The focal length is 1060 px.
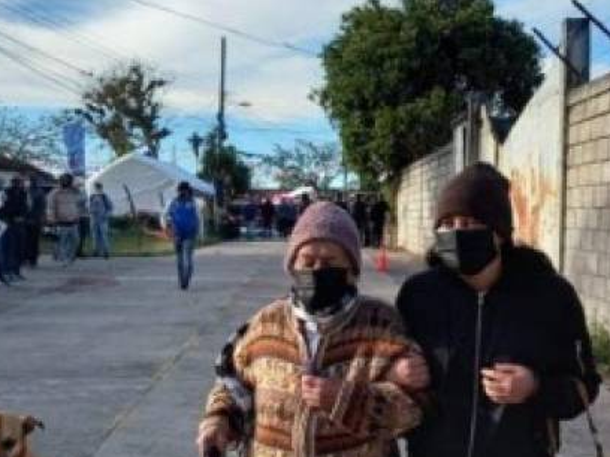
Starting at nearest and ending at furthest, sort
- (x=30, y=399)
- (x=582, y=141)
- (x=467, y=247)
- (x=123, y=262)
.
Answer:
1. (x=467, y=247)
2. (x=30, y=399)
3. (x=582, y=141)
4. (x=123, y=262)

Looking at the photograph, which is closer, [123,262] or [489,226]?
[489,226]

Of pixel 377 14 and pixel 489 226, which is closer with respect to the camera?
pixel 489 226

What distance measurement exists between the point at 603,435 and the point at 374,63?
23754 mm

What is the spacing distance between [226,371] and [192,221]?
13106 millimetres

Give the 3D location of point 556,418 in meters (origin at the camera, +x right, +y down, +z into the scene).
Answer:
(0.67, 0.51, 2.80)

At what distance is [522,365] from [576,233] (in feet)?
30.3

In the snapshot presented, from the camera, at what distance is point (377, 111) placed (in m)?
30.0

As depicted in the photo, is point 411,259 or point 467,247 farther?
point 411,259

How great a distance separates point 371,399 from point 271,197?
175 feet

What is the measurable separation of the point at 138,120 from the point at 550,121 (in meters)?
59.0

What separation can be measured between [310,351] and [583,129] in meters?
9.17

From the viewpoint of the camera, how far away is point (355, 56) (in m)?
30.2

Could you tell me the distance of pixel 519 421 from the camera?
2.72m

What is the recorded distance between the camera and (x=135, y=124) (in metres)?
69.9

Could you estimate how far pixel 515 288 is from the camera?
108 inches

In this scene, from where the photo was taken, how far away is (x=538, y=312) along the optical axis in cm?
273

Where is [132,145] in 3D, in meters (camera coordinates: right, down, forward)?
(-11.32, -5.39, 69.84)

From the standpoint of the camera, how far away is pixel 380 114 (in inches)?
1168

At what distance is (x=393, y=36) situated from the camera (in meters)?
29.8

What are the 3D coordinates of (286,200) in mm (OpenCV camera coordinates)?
(-822, -1173, 46226)

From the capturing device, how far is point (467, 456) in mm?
2732

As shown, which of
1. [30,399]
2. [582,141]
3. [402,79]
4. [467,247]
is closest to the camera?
[467,247]
